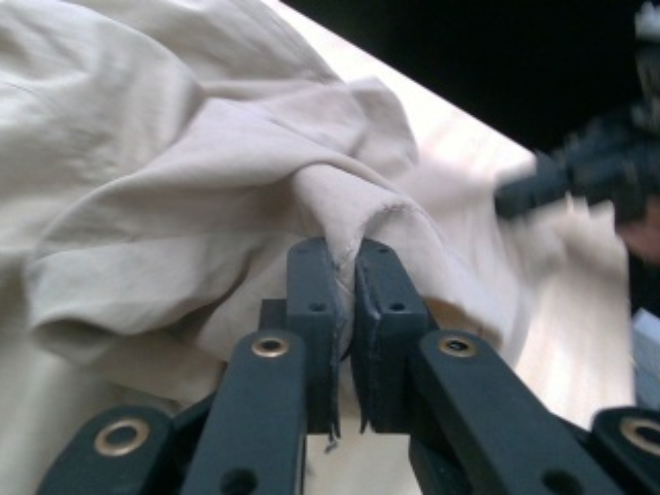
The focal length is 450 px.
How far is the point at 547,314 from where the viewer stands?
295 millimetres

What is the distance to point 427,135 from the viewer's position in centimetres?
41.1

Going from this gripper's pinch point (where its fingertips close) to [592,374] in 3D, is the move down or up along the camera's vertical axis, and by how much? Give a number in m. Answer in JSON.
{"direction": "down", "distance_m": 0.067}

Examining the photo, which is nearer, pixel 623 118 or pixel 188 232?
pixel 188 232

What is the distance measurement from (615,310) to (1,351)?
0.362m

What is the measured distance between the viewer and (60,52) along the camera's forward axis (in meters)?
0.201

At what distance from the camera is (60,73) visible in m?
0.198

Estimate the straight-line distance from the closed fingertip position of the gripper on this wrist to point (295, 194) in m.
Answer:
0.042

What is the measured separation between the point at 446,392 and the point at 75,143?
200 mm

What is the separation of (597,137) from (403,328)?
273mm

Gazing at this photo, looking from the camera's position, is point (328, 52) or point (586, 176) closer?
point (586, 176)

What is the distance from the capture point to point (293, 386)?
0.206ft

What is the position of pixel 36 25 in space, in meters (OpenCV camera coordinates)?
(-0.143, -0.108, 0.205)

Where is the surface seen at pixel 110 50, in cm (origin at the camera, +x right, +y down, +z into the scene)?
(-10.9, -9.7, 21.2)

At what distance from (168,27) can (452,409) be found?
301mm

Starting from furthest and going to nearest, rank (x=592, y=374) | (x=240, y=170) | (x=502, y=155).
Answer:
(x=502, y=155) > (x=592, y=374) > (x=240, y=170)

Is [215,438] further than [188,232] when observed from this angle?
No

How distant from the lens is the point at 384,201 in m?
0.126

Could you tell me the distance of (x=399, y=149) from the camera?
1.118 ft

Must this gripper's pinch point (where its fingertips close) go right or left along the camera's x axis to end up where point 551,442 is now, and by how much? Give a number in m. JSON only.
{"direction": "right", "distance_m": 0.025}

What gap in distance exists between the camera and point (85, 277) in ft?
0.412

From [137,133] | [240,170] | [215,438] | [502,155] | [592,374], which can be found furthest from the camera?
[502,155]

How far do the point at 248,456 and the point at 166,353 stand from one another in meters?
0.111

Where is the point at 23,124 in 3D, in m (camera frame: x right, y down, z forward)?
(-0.129, -0.052, 0.178)

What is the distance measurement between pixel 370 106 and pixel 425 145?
0.254ft

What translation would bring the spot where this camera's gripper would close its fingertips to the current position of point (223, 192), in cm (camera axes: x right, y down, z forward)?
(-3.6, -2.6, 3.4)

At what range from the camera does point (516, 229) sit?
338mm
